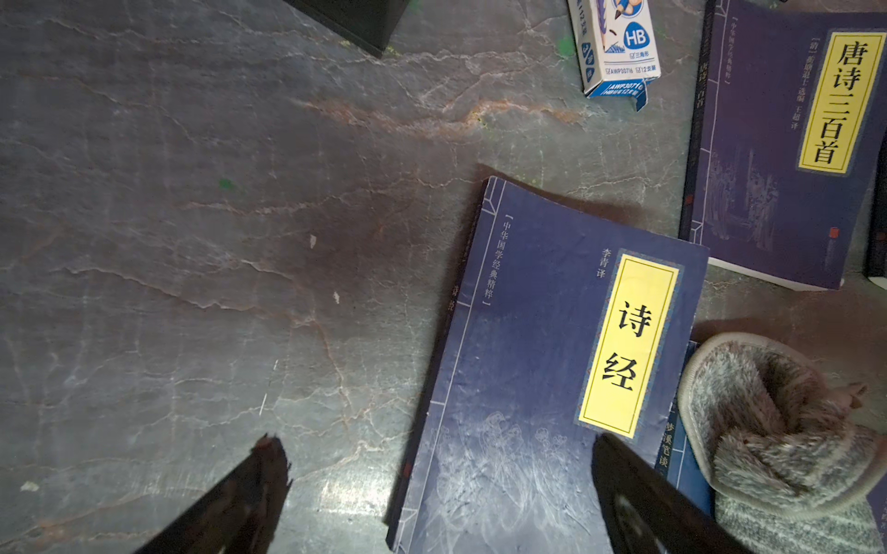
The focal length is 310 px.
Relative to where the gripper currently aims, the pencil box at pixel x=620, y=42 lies 11.3 centimeters right and 12.2 centimeters up.
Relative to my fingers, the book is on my right.
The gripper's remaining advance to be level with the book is 6.9 centimeters.
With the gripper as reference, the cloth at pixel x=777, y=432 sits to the right.
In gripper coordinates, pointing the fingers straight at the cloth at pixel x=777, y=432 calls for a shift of 21.4 centimeters right and 8.5 centimeters down.
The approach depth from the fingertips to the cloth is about 7.1 centimeters.
